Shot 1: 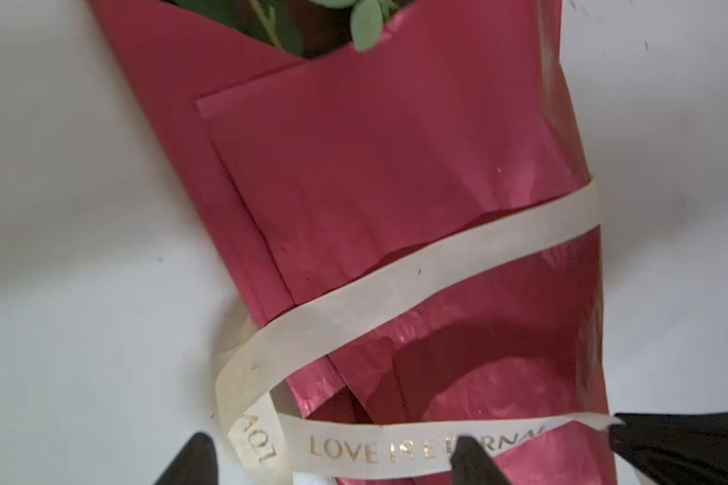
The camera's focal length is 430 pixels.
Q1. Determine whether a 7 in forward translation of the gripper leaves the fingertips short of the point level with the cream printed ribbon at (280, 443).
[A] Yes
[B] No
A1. B

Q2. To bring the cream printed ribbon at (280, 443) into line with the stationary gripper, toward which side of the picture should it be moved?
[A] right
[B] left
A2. A

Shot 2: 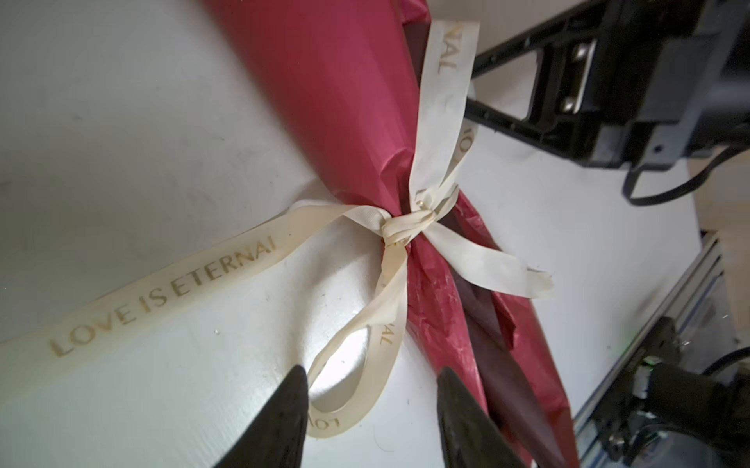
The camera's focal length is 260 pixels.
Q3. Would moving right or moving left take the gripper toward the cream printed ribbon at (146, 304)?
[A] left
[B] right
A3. A

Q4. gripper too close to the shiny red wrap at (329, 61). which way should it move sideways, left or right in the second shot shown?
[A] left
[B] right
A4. B

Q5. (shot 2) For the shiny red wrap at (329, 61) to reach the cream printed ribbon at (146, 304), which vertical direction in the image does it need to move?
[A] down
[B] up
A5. A

